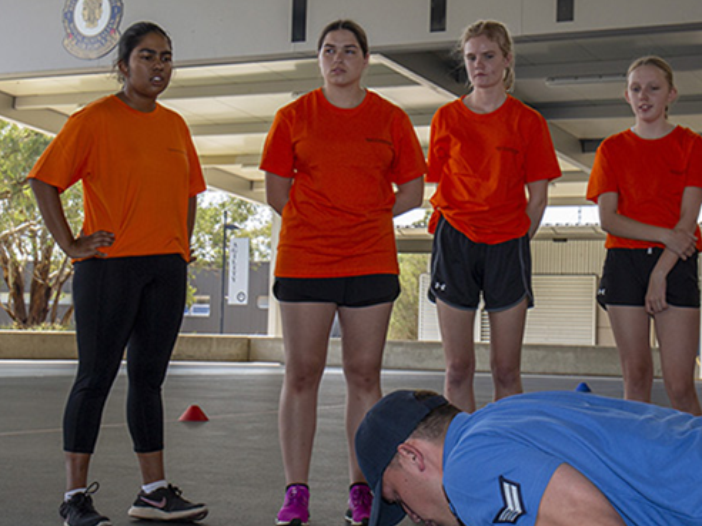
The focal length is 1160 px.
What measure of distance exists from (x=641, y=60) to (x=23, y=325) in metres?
26.9

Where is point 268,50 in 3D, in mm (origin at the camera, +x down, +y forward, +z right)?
(-1807, 9836, -699)

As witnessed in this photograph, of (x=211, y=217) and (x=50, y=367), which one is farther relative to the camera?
(x=211, y=217)

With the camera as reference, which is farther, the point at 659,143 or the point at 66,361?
the point at 66,361

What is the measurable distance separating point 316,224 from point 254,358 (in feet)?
69.7

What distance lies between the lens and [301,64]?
1498 cm

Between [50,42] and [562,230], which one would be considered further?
[562,230]

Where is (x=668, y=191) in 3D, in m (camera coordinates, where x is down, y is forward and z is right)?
(-0.28, 4.63, 1.24)

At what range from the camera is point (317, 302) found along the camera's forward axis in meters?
3.93

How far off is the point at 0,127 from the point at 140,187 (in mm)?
24952

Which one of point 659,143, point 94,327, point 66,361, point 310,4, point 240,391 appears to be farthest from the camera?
point 66,361

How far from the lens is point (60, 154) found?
3.87m

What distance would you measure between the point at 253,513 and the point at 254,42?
20.9 ft

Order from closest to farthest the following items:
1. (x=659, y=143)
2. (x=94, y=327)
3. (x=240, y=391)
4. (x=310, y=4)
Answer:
(x=94, y=327) < (x=659, y=143) < (x=310, y=4) < (x=240, y=391)

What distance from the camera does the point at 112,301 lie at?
12.4 feet

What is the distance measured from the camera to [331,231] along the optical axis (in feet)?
12.9

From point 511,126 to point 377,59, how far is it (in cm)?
907

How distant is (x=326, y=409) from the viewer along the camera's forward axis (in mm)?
9791

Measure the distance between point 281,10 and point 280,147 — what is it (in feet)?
19.6

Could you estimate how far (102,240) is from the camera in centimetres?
373

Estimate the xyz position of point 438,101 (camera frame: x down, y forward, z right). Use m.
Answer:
(-2.31, 16.73, 1.25)

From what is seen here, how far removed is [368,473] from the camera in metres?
2.04

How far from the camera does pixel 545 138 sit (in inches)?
173
